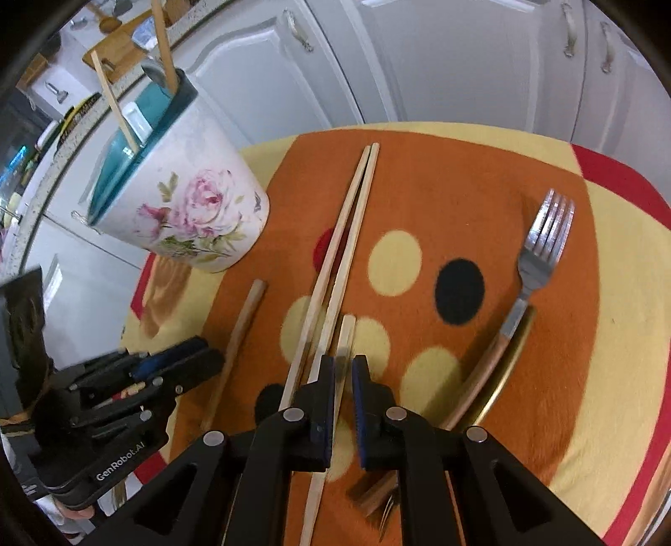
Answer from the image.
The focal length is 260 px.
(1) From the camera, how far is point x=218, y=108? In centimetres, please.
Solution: approximately 52 cm
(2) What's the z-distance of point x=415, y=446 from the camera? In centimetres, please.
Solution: approximately 6 cm
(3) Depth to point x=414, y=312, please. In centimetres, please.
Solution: approximately 13 cm
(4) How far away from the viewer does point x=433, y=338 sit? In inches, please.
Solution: approximately 5 in
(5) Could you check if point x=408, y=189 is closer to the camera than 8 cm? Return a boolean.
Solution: false
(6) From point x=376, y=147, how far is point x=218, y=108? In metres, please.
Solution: approximately 0.65 m
